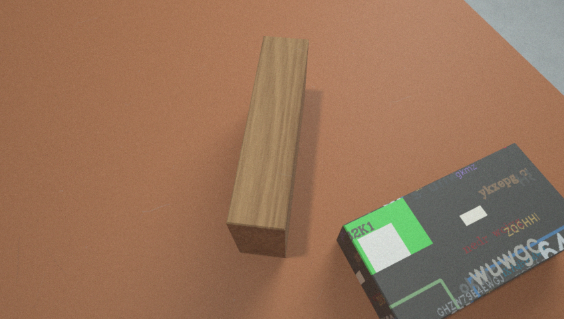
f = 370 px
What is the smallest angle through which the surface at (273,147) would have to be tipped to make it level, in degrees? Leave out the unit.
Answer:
0
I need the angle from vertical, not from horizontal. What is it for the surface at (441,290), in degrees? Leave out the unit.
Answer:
90
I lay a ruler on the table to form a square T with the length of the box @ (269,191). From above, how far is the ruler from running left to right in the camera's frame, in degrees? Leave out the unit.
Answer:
8
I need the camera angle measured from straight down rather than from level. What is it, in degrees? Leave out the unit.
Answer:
27
